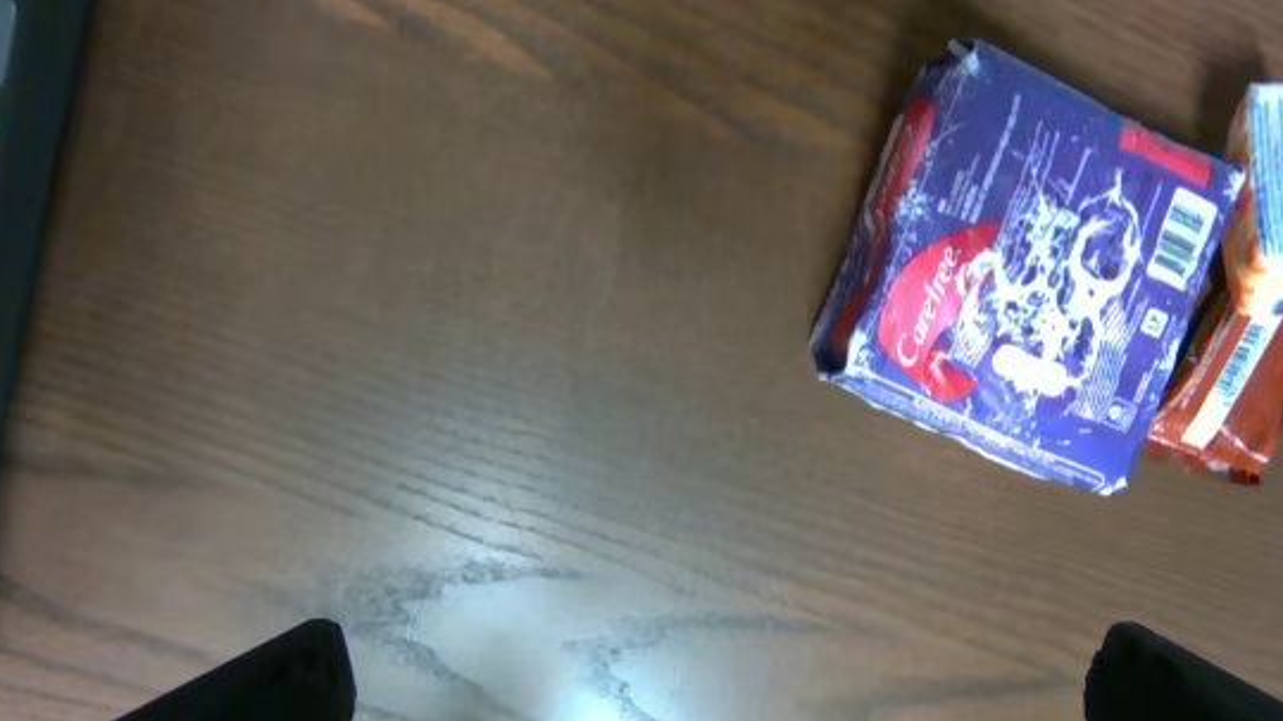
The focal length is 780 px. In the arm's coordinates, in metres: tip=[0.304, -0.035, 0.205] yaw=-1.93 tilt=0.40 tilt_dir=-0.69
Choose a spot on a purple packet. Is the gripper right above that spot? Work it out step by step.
Purple packet: pixel (1000, 329)
Going straight down, the gripper lands at: (640, 433)
Offset right in the picture ~ 0.117 m
Offset up in the picture ~ 0.043 m
Picture right, in the arm's axes = (cos(yaw), sin(yaw)) = (cos(-1.93), sin(-1.93)) = (-0.352, -0.936)
Picture up, in the arm's axes = (-sin(yaw), cos(yaw)) = (0.936, -0.352)
Move = offset right * picture right + offset up * picture up = 0.117 * (-0.352, -0.936) + 0.043 * (0.936, -0.352) = (-0.001, -0.125) m
Goal = tip + move = (0.304, -0.035) + (-0.001, -0.125) = (0.303, -0.160) m
Length of the move = sqrt((-0.001)**2 + (-0.125)**2) = 0.125 m
Lined up (within 0.02 m)? 0.125 >= 0.02, so no
